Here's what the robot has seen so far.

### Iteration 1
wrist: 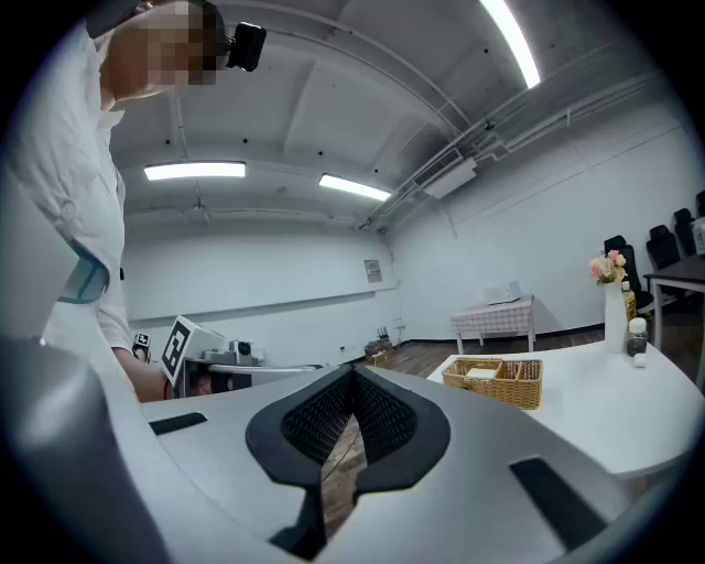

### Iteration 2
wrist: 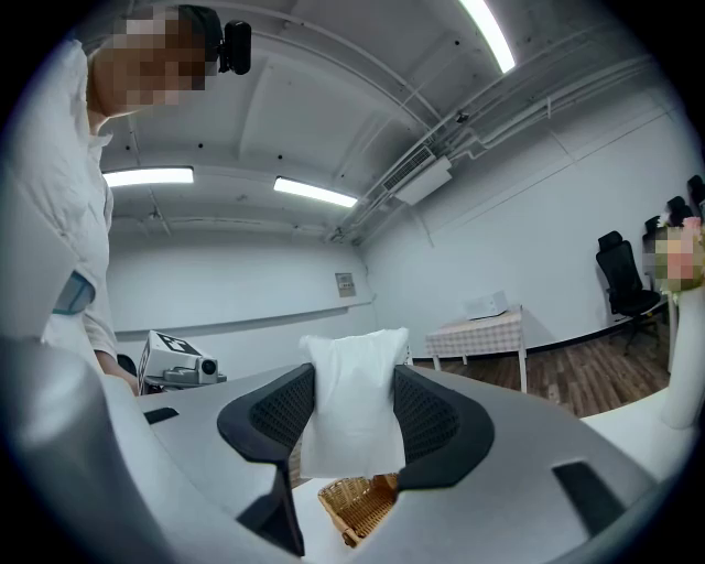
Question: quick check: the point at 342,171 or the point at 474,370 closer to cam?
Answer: the point at 474,370

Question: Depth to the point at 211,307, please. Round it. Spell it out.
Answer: two hundred fifteen centimetres

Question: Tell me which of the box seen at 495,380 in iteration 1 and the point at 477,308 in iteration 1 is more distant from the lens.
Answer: the point at 477,308 in iteration 1

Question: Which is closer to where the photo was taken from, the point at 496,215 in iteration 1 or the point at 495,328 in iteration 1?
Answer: the point at 495,328 in iteration 1

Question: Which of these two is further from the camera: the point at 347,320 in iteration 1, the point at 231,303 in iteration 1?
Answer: the point at 347,320 in iteration 1

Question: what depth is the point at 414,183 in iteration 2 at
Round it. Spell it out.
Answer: two hundred nineteen centimetres

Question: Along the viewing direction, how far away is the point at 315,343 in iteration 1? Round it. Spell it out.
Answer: three hundred one centimetres

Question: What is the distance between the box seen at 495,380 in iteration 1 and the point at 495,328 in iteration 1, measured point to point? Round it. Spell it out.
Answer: one hundred seventy-one centimetres

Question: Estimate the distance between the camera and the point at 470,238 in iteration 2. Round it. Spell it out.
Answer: two hundred twenty-one centimetres

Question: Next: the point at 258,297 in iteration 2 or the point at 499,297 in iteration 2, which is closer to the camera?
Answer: the point at 499,297 in iteration 2

